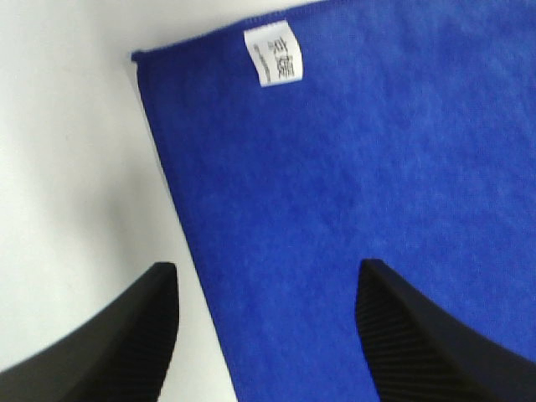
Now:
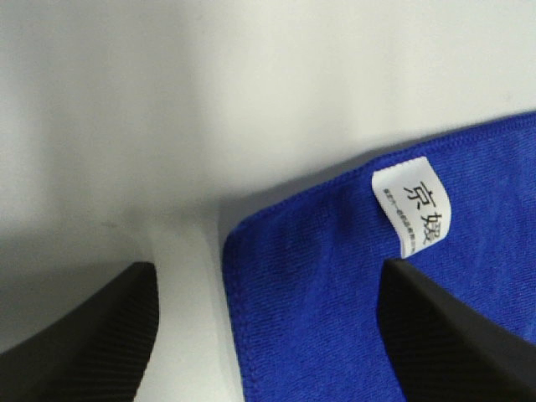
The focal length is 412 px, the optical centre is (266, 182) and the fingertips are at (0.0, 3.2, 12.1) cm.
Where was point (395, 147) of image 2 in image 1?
[261, 12]
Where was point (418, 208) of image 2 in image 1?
[274, 53]
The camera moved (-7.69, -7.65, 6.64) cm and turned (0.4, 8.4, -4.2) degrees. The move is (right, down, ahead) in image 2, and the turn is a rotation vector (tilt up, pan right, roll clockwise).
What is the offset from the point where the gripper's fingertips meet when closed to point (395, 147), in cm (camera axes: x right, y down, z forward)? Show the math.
In image 1: (261, 12)
Lens distortion: small
Corrected for the turn = (261, 12) rotated by (-0.4, -8.4, 4.2) degrees = (213, 11)
Shift in x = 213 - 395 = -182 px
Pixels from centre = 213 - 266 = -53 px
Depth = (focal length * move right - pixels from centre * move ahead) / shift = (412 * (-7.69) - (-53) * 6.64) / (-182) = (-3168.28 - (-351.92)) / (-182) = -2816.36 / (-182) = 15.5 cm
Right of the camera = (x - centre x) * depth / focal length = (395 - 266) * 15.5 / 412 = 4.9 cm
Down from the camera = (y - centre y) * depth / focal length = (147 - 182) * 15.5 / 412 = -1.3 cm
Offset = (right, down, depth) - fingertips = (4.9, -1.3, 15.5) - (0.0, 3.2, 12.1) = (4.9, -4.5, 3.4) cm
Between the fingers? no
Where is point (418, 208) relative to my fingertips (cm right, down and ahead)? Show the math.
In image 1: (274, 53)
Lens distortion: small
Corrected for the turn = (274, 53) rotated by (-0.4, -8.4, 4.2) degrees = (223, 54)
Shift in x = 223 - 418 = -195 px
Pixels from centre = 223 - 266 = -43 px
Depth = (focal length * move right - pixels from centre * move ahead) / shift = (412 * (-7.69) - (-43) * 6.64) / (-195) = (-3168.28 - (-285.52)) / (-195) = -2882.76 / (-195) = 14.8 cm
Right of the camera = (x - centre x) * depth / focal length = (418 - 266) * 14.8 / 412 = 5.5 cm
Down from the camera = (y - centre y) * depth / focal length = (208 - 182) * 14.8 / 412 = 0.9 cm
Offset = (right, down, depth) - fingertips = (5.5, 0.9, 14.8) - (0.0, 3.2, 12.1) = (5.5, -2.3, 2.7) cm
Between the fingers? no
